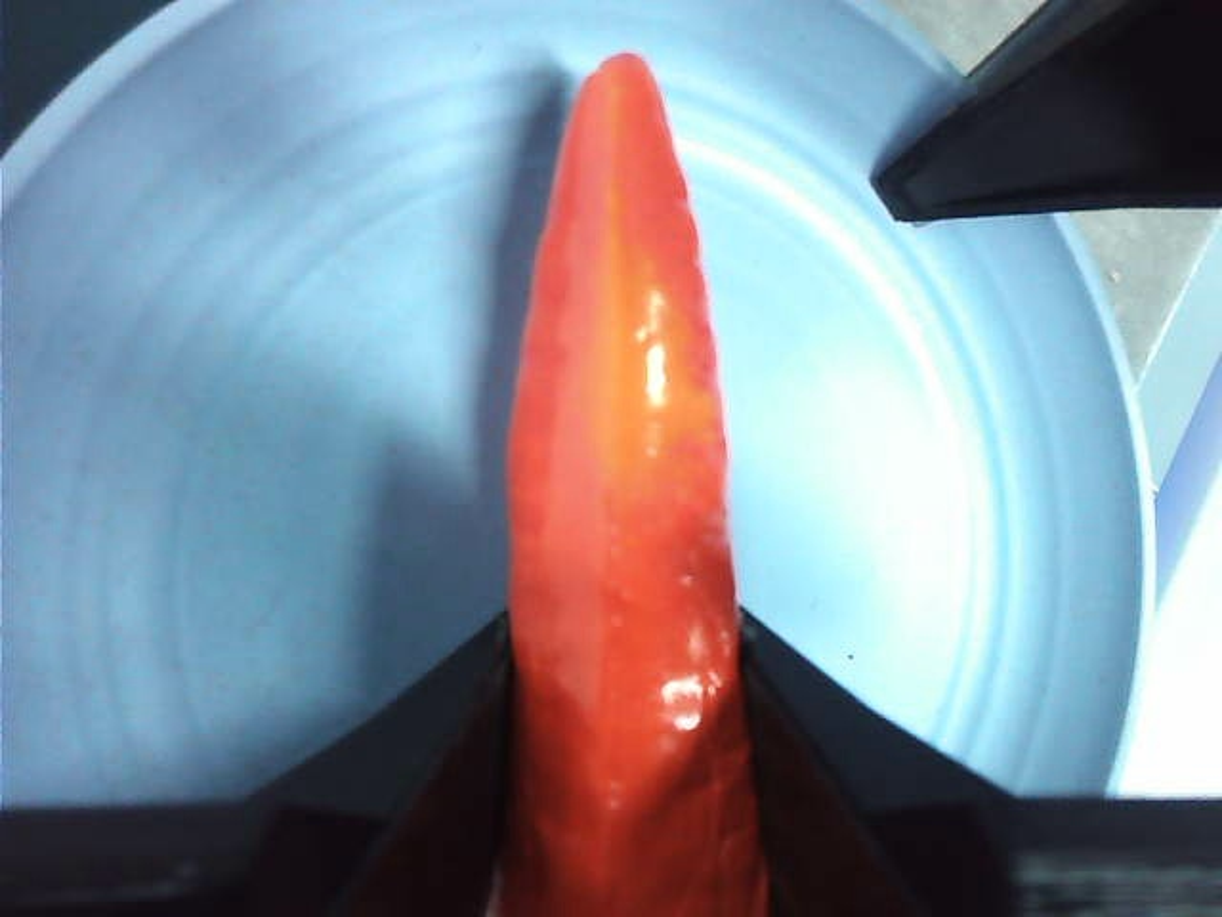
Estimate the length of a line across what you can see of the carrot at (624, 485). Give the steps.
Actual size ≈ 2.9 cm
Endpoints: (510, 485), (726, 485)
Size in pixels = 726 - 510 = 216 px
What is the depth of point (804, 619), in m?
0.180
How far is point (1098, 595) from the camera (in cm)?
18.6
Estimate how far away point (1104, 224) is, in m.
0.284
